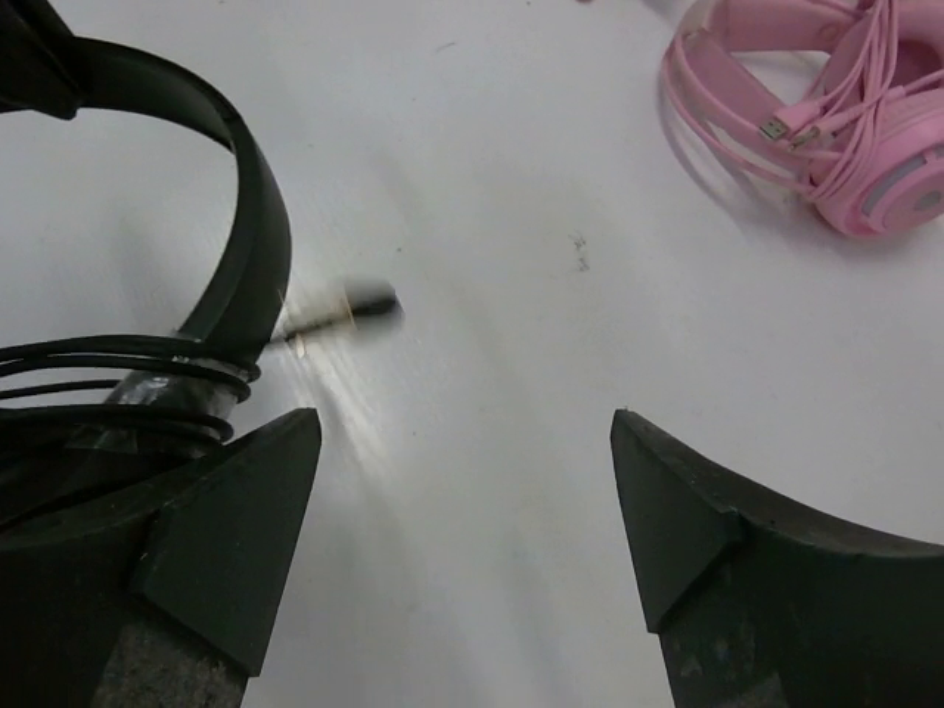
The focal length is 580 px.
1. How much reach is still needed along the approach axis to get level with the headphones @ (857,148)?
It's 229 mm.
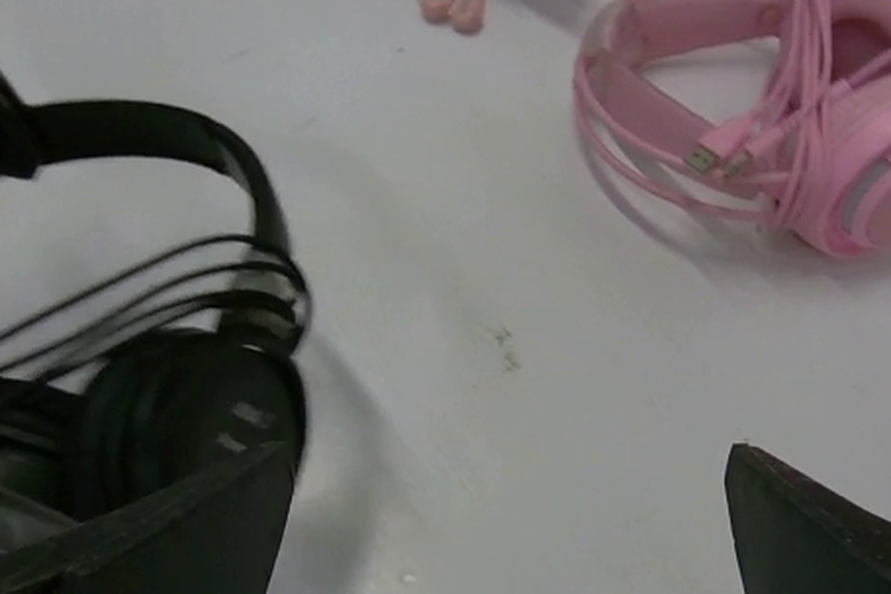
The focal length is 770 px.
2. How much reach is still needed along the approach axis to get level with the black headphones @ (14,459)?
It's 26 mm.
